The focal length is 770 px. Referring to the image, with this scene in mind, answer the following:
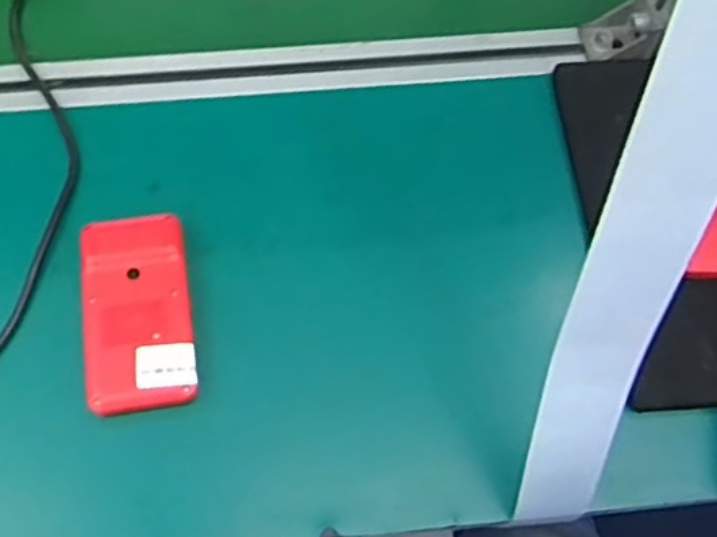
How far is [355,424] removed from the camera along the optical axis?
17.88 inches

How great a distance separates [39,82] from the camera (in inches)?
20.53

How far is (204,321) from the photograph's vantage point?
1.513ft

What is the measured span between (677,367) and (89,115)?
41.3 cm

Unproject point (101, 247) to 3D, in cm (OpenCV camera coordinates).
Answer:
(-15.7, -1.3, 46.2)

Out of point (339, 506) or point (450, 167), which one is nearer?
point (339, 506)

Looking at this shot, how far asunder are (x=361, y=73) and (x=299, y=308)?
19.2 cm

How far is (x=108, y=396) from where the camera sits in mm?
428

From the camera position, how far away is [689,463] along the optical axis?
460 mm

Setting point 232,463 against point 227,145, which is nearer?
point 232,463

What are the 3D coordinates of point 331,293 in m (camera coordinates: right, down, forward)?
(-0.017, 0.016, 0.489)

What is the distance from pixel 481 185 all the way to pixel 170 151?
214mm

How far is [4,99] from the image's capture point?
0.52 meters

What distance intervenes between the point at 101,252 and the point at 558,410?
0.28 metres

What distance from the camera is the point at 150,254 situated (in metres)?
0.46

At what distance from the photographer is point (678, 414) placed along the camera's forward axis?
46.5cm

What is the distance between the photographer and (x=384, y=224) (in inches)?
20.49

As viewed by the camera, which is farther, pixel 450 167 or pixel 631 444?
pixel 450 167

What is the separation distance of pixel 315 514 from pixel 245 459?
2.00 inches

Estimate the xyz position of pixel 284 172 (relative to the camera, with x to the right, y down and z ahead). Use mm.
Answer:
(-51, -66, 520)

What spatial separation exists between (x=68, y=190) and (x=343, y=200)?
184mm
